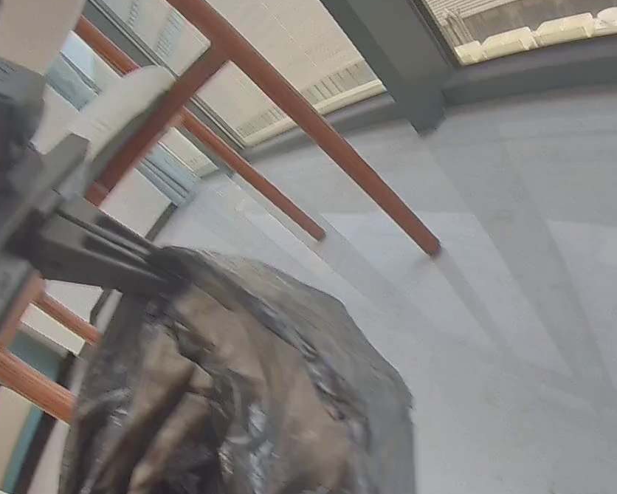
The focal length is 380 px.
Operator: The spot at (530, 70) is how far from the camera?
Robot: 51.1 centimeters
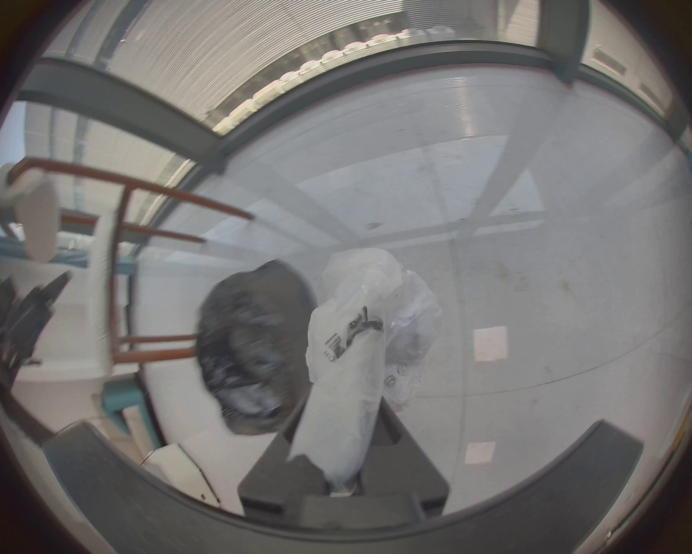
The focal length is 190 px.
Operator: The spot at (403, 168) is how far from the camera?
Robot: 35.8 centimeters
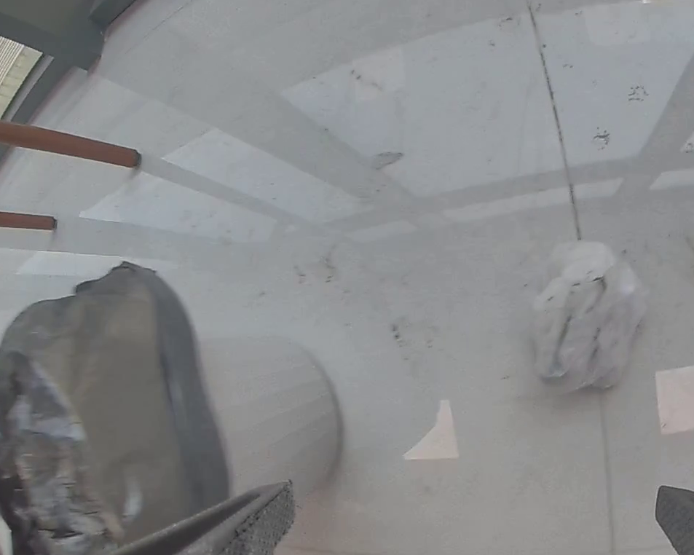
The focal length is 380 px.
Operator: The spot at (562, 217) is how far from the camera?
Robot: 24.8 centimeters
